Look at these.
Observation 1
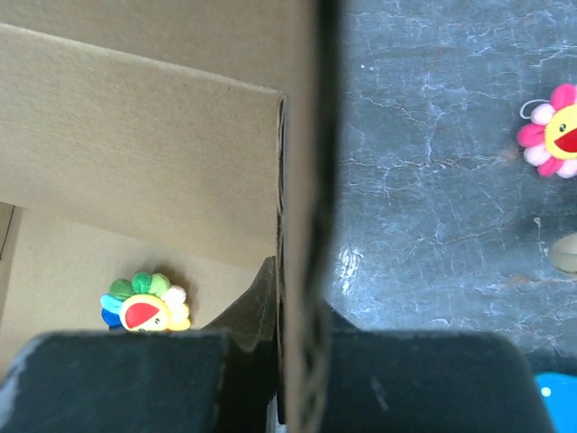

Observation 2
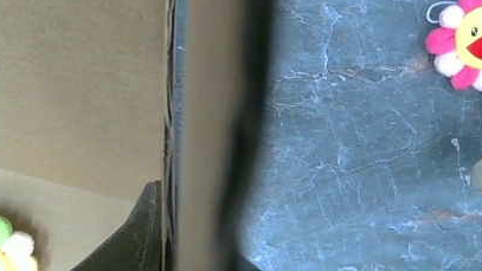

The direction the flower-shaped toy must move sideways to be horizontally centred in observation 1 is right.
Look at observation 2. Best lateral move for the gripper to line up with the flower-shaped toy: right.
